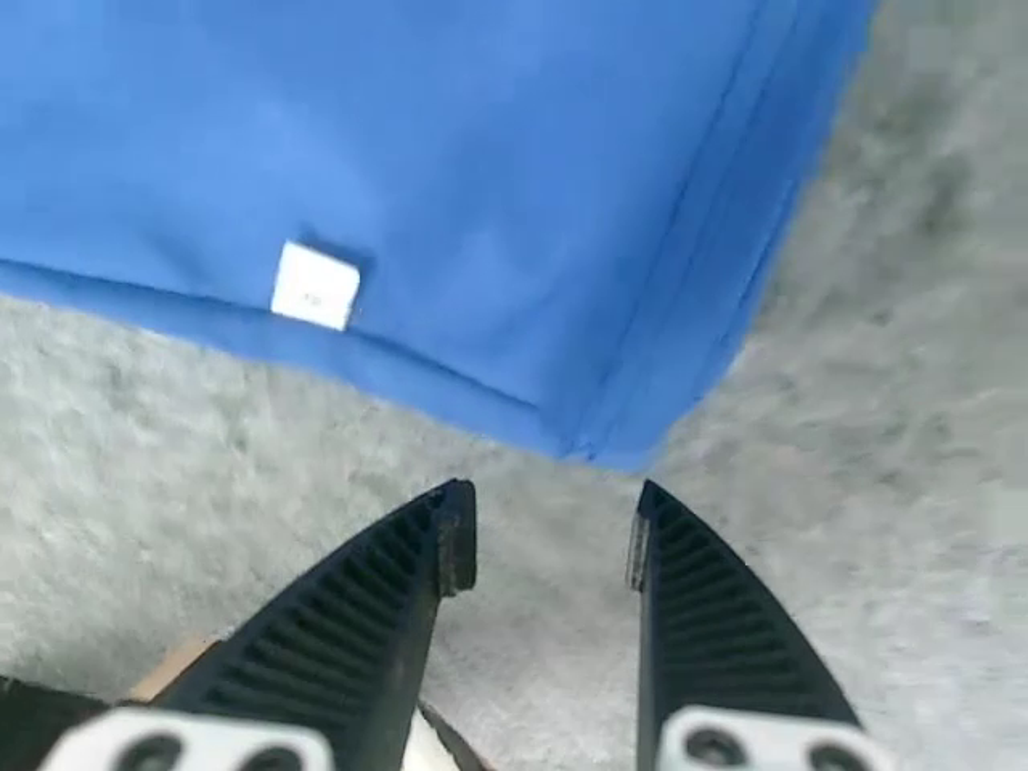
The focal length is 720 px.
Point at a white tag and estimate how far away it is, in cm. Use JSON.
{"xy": [314, 288], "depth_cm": 15.6}
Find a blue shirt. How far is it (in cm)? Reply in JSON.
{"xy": [484, 161], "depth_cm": 13.8}
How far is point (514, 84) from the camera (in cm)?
13.0
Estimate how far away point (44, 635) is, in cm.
23.7
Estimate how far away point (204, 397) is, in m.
0.17
